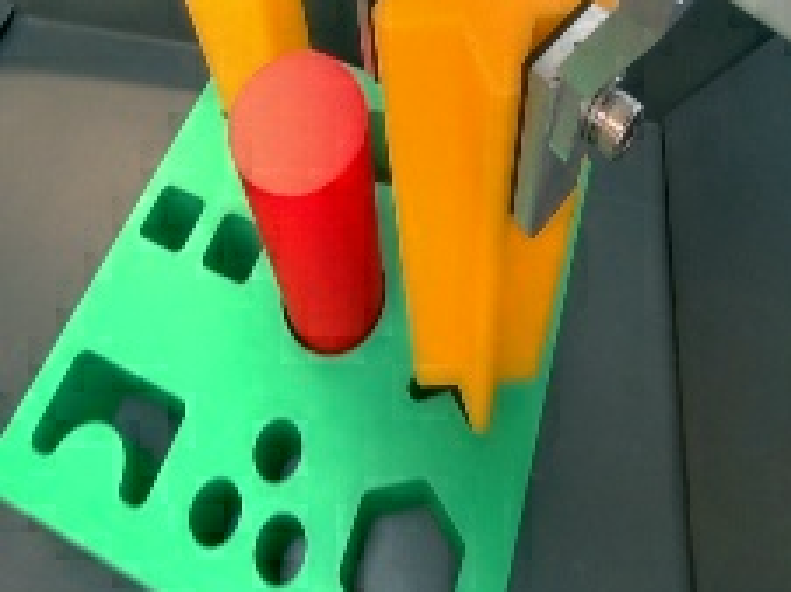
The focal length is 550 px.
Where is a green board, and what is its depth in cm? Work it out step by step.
Position in the image: (211, 425)
Edge pixels: (91, 283), (516, 533)
Size in the image = √((516 − 91)² + (533 − 283)²) = 493 px
True size ≈ 22.8 cm
Depth = focal length × true size / size in the image = 550 × 22.8 / 493 = 25.4 cm
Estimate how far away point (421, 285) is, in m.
0.184
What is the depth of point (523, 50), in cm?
11.7
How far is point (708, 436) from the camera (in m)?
0.289
